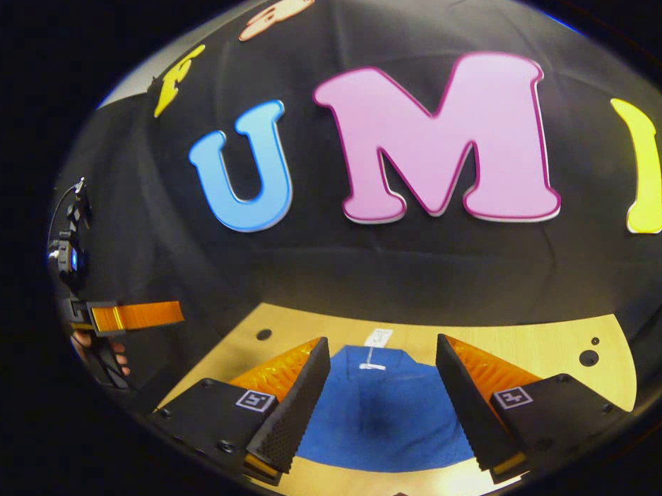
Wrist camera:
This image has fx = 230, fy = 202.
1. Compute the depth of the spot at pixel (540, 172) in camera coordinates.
20.1 cm, roughly.
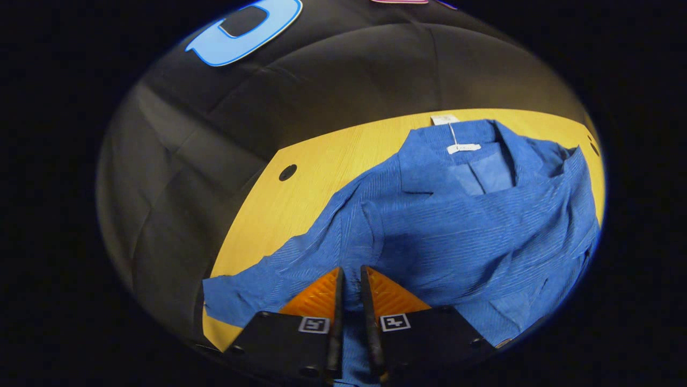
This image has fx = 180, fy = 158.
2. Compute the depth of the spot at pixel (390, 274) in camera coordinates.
12.7 cm, roughly.
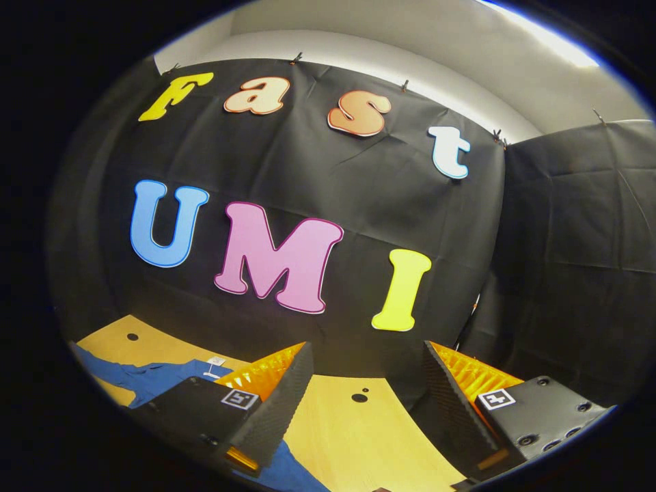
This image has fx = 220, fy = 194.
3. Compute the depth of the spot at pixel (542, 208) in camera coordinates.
56.0 cm, roughly.
